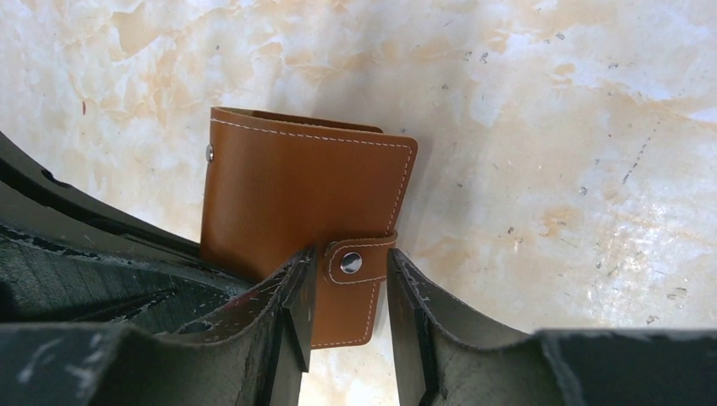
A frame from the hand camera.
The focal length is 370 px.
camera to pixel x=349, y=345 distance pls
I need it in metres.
0.176 m, roughly.
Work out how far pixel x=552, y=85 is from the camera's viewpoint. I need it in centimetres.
Maybe 14.4 cm.
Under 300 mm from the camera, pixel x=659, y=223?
Yes.
